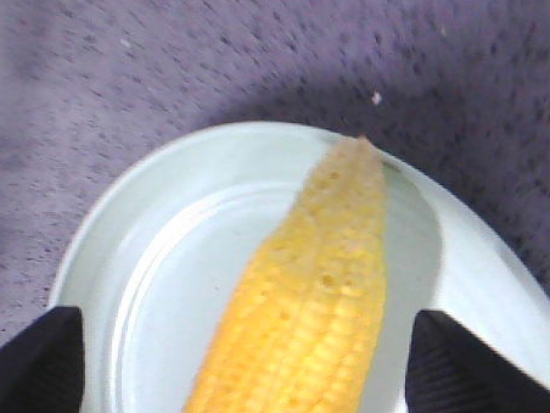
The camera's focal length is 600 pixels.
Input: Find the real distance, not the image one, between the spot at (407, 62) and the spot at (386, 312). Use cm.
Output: 7.2cm.
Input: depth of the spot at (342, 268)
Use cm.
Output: 14.4cm.
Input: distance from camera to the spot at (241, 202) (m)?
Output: 0.196m.
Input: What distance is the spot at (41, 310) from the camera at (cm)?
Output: 26.6cm.
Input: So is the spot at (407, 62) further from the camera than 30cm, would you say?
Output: No.
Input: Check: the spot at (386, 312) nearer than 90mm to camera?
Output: No.
